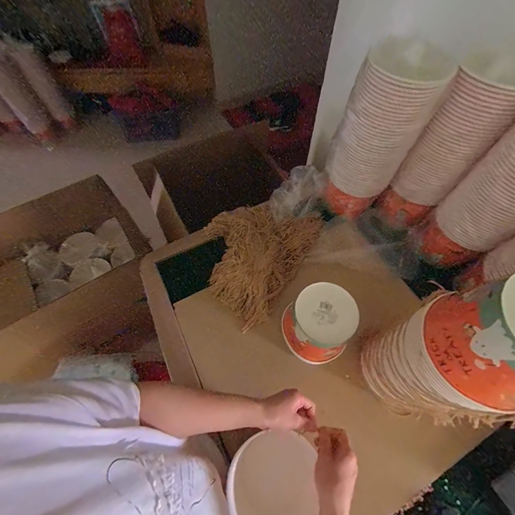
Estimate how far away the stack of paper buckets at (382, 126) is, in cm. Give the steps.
Opposite edges: (423, 40), (333, 212)
Real size: about 48.0 cm
Size in pixels = sqrt((423 - 333)^2 + (212 - 40)^2) = 194 px
Focal length: about 260 px
Distance = focal length * real size / size in pixels = 260 * 48.0 / 194 = 64.3 cm
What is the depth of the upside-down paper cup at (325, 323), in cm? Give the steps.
Opposite edges: (319, 282), (319, 364)
Real size: about 18.5 cm
Size in pixels = 364 - 282 = 82 px
Distance = focal length * real size / size in pixels = 260 * 18.5 / 82 = 58.7 cm
